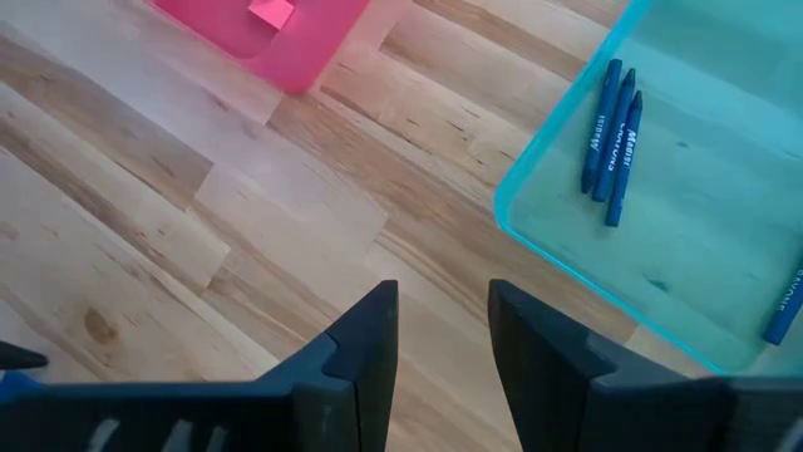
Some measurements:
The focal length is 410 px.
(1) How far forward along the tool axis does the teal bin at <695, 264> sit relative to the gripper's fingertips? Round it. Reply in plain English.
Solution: Around 13cm forward.
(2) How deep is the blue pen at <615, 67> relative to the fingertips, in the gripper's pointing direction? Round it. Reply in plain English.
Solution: Approximately 19cm.
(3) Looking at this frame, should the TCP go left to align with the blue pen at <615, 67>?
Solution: nope
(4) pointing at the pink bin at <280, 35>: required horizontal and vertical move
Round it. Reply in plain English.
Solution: I'd say 9cm to the left and 8cm up.
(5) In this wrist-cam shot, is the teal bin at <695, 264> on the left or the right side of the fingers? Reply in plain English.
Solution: My answer: right.
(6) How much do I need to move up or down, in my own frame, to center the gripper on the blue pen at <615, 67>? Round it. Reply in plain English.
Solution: Should be 6cm up.
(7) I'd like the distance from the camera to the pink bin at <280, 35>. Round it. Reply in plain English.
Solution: 24cm from the camera.
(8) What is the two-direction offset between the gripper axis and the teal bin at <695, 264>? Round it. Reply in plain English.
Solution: Move 17cm to the right and 5cm down.
